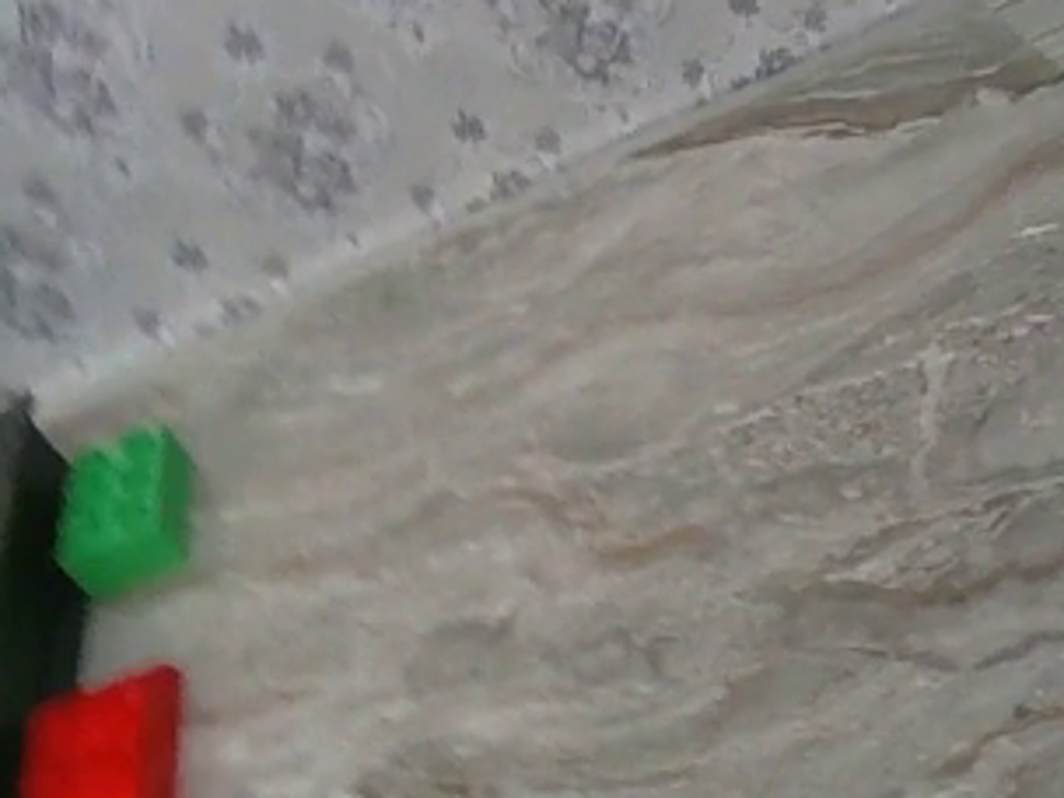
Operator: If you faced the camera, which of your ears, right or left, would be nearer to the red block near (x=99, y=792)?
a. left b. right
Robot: b. right
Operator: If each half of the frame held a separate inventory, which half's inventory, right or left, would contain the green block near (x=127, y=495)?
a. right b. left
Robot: b. left
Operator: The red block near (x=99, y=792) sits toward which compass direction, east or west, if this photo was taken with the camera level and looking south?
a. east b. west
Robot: a. east
